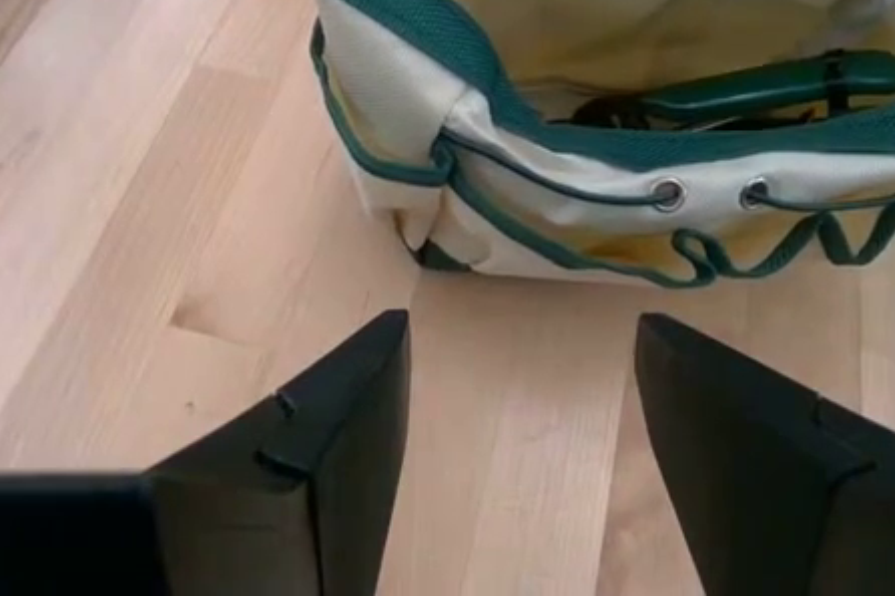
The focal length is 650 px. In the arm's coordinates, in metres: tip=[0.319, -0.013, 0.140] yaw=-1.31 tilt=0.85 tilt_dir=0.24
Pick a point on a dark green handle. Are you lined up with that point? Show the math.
Dark green handle: at (775, 81)
Spot straight below the gripper: (490, 472)
Error right in the image: about 0.097 m
Error up in the image: about 0.118 m
Image right, in the arm's axes = (cos(yaw), sin(yaw)) = (cos(-1.31), sin(-1.31)) = (0.258, -0.966)
Image up, in the arm's axes = (-sin(yaw), cos(yaw)) = (0.966, 0.258)
Move = error right * image right + error up * image up = 0.097 * (0.258, -0.966) + 0.118 * (0.966, 0.258) = (0.139, -0.063) m
Goal = tip + move = (0.319, -0.013) + (0.139, -0.063) = (0.458, -0.076) m
Length of the move = sqrt(0.139^2 + (-0.063)^2) = 0.153 m
Lined up (within 0.02 m)? 0.153 >= 0.02, so no
